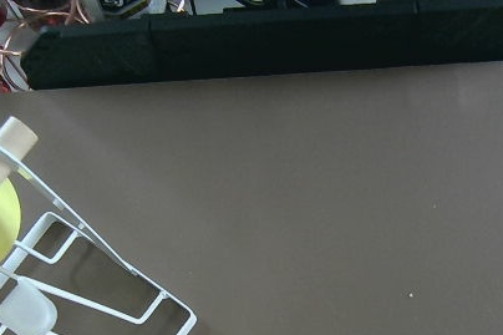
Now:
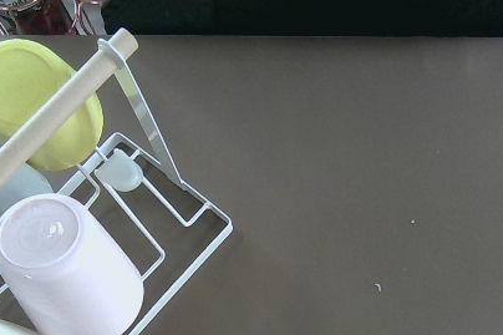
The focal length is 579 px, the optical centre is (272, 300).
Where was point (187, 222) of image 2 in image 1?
[139, 319]
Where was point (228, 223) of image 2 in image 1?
[190, 314]
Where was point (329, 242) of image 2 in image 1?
[313, 327]
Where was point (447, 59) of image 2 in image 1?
[436, 92]
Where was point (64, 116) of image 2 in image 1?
out of view
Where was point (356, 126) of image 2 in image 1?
[335, 182]
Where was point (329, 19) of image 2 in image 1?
[293, 55]
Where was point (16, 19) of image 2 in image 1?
out of view
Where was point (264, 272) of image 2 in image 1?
out of view
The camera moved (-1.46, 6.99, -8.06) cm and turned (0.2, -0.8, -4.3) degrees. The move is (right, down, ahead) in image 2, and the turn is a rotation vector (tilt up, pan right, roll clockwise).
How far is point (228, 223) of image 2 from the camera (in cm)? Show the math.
Match in image 1: (190, 314)
Lens distortion: small
With the camera's turn undone = (190, 314) rotated by (-0.2, 0.8, 4.3) degrees = (197, 310)
Shift in y = 310 − 223 = 87 px
Pixels from centre = 310 − 300 = 10 px
Depth = (focal length × move down − pixels from centre × move ahead) ÷ shift = (579 × 6.99 − 10 × (-8.06)) ÷ 87 = (4047.21 − (-80.6)) ÷ 87 = 4127.81 ÷ 87 = 47.4 cm
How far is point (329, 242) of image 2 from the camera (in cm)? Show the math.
Match in image 1: (313, 327)
Lens distortion: small
With the camera's turn undone = (313, 327) rotated by (-0.2, 0.8, 4.3) degrees = (319, 332)
Shift in y = 332 − 242 = 90 px
Pixels from centre = 332 − 300 = 32 px
Depth = (focal length × move down − pixels from centre × move ahead) ÷ shift = (579 × 6.99 − 32 × (-8.06)) ÷ 90 = (4047.21 − (-257.92)) ÷ 90 = 4305.13 ÷ 90 = 47.8 cm
